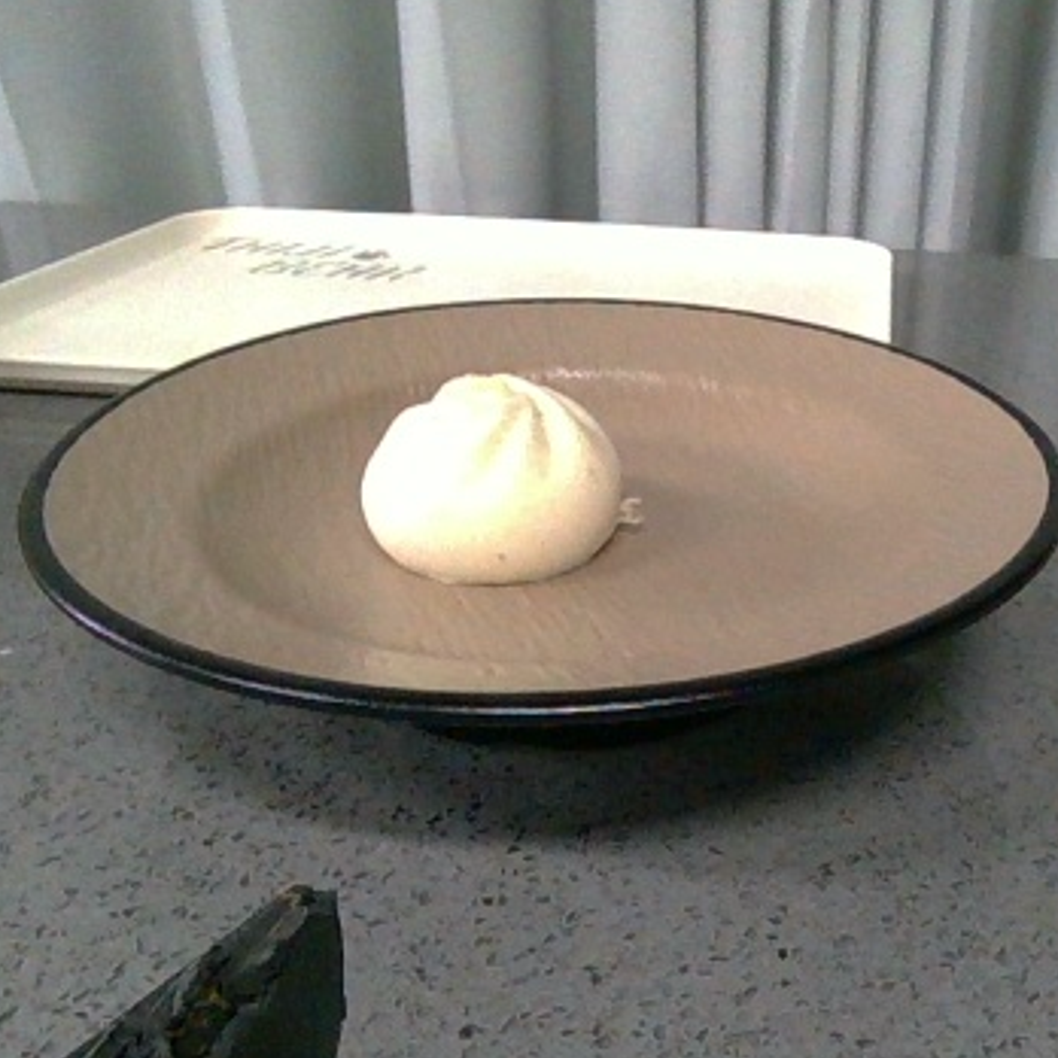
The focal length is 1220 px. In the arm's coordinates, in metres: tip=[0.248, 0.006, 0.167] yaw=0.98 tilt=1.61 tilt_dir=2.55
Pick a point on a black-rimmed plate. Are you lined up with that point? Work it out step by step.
Black-rimmed plate: pixel (801, 487)
Where the gripper would land if lowered vertically: below the picture
Gap right in the picture ≈ 0.015 m
Gap up in the picture ≈ 0.215 m
Picture right, in the arm's axes = (cos(yaw), sin(yaw)) = (cos(0.98), sin(0.98)) = (0.557, 0.830)
Picture up, in the arm's axes = (-sin(yaw), cos(yaw)) = (-0.830, 0.557)
Move = gap right × picture right + gap up × picture up = 0.015 × (0.557, 0.830) + 0.215 × (-0.830, 0.557) = (-0.170, 0.132) m
Target = tip + move = (0.248, 0.006) + (-0.170, 0.132) = (0.078, 0.138) m
Length of the move = √((-0.170)² + 0.132²) = 0.215 m
Lined up (within 0.02 m)? 0.215 ≥ 0.02, so no
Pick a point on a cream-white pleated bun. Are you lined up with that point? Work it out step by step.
Cream-white pleated bun: pixel (494, 478)
Where the gripper would land if lowered vertically: below the picture
Gap right in the picture ≈ -0.053 m
Gap up in the picture ≈ 0.161 m
Picture right, in the arm's axes = (cos(yaw), sin(yaw)) = (cos(0.98), sin(0.98)) = (0.557, 0.830)
Picture up, in the arm's axes = (-sin(yaw), cos(yaw)) = (-0.830, 0.557)
Move = gap right × picture right + gap up × picture up = -0.053 × (0.557, 0.830) + 0.161 × (-0.830, 0.557) = (-0.163, 0.046) m
Target = tip + move = (0.248, 0.006) + (-0.163, 0.046) = (0.085, 0.052) m
Length of the move = √((-0.163)² + 0.046²) = 0.169 m
Lined up (within 0.02 m)? 0.169 ≥ 0.02, so no
